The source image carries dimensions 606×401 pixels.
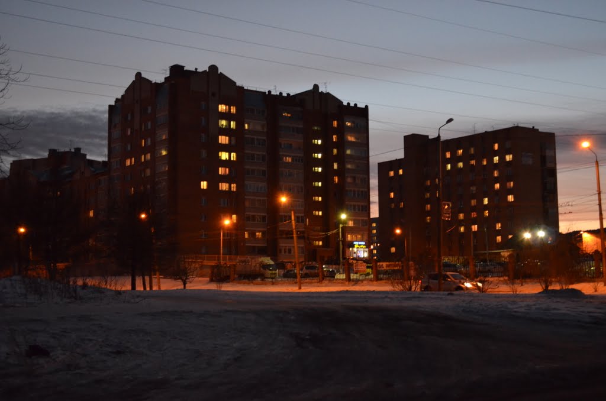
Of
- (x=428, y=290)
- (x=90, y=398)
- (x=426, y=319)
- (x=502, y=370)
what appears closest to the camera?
(x=90, y=398)

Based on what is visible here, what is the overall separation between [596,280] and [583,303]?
2327cm

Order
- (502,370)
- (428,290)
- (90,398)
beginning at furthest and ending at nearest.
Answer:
1. (428,290)
2. (502,370)
3. (90,398)

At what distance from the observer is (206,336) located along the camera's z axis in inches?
486

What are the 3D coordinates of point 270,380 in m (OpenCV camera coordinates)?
(-0.48, 2.63, 9.22)

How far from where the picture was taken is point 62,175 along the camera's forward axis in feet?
164

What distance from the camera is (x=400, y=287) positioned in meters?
39.3

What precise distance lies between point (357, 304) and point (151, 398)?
13584 mm

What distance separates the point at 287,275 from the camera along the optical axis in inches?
2835

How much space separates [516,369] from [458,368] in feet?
3.06

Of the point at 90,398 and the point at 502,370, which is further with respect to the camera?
the point at 502,370

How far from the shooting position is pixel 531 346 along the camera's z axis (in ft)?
40.6

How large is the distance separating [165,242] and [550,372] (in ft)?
156

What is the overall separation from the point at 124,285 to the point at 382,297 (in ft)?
143

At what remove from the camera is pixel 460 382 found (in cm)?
920

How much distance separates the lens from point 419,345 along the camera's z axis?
12258 mm

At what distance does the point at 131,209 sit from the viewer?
50.8 m

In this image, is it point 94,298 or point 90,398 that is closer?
point 90,398

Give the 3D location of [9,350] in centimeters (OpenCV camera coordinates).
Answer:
(-451, 230, 969)

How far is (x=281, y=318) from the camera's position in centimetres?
1558

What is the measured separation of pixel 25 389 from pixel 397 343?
6.94m

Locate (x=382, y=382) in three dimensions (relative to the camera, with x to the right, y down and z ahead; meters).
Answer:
(1.15, 2.64, 9.13)

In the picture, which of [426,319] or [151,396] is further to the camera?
[426,319]
